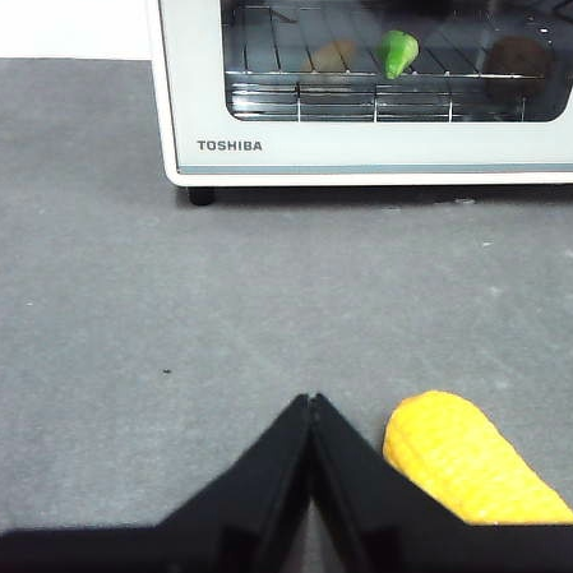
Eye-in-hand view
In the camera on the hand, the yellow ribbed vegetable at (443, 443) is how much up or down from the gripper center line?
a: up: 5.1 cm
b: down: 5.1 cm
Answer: b: down: 5.1 cm
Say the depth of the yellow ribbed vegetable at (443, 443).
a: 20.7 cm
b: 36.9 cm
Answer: a: 20.7 cm
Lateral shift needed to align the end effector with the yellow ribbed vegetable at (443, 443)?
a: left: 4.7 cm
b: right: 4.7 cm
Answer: b: right: 4.7 cm
